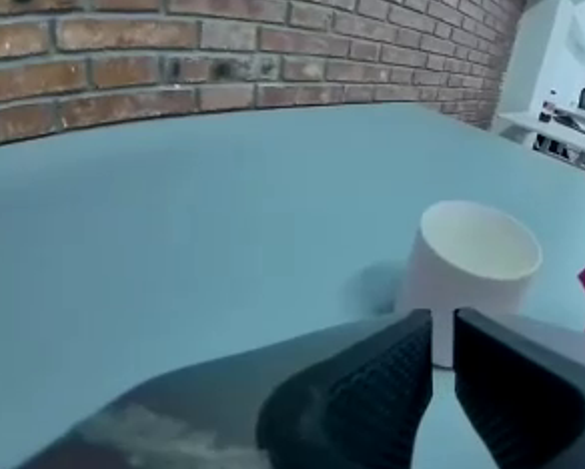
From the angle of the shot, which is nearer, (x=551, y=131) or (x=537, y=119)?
(x=551, y=131)

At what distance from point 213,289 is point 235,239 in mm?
62

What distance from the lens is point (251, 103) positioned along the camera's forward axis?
0.61 m

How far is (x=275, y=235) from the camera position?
310 millimetres

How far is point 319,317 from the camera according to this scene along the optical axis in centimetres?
23.4

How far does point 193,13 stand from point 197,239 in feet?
1.31

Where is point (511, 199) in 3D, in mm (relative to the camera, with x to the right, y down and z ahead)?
(319, -40, 368)

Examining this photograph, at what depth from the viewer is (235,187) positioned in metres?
0.38

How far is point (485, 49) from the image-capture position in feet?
3.04

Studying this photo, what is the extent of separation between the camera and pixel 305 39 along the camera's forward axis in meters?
0.57

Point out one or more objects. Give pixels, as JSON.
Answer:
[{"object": "mug", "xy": [469, 261]}]

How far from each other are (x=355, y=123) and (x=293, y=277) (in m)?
0.45

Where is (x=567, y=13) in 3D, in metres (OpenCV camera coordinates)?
(1.326, -1.130, 0.817)

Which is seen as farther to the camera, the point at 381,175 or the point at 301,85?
the point at 301,85

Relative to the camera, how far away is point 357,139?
1.740ft

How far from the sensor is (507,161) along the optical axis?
0.49m

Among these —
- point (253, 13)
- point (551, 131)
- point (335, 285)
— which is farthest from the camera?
point (551, 131)

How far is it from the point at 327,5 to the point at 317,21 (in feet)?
0.14
